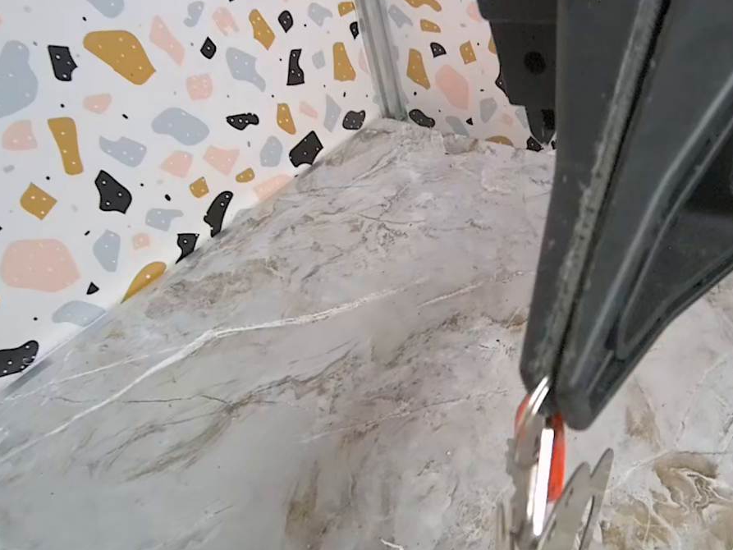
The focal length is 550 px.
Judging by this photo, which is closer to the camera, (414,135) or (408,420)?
(408,420)

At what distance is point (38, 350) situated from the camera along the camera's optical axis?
0.65 meters

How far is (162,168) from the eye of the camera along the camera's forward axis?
2.275ft

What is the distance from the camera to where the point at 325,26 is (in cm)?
80.1

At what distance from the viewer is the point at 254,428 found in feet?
1.58

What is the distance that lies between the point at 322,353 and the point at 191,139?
31.6 cm

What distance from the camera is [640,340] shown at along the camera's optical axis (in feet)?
0.30

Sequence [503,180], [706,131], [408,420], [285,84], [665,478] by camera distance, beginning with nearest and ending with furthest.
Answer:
[706,131] < [665,478] < [408,420] < [503,180] < [285,84]

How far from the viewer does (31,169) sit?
0.61 metres

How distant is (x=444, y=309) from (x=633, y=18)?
0.44 meters

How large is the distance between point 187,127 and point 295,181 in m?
0.14

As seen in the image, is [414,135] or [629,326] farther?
[414,135]

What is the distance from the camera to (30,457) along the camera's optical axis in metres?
0.53

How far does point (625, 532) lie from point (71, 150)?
596mm

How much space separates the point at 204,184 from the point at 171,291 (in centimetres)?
14.1

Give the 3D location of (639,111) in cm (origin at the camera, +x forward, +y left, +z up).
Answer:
(8.1, -4.3, 2.5)

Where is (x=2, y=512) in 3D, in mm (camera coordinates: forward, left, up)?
(489, 263, -171)

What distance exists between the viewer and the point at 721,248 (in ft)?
0.34

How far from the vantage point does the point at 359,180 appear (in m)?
0.74

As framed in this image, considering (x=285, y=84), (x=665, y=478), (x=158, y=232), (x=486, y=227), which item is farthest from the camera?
(x=285, y=84)

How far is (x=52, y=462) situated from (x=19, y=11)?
35.8cm

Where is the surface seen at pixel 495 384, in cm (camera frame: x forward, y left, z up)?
(44.2, -10.8, -8.6)

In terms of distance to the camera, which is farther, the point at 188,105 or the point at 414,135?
the point at 414,135
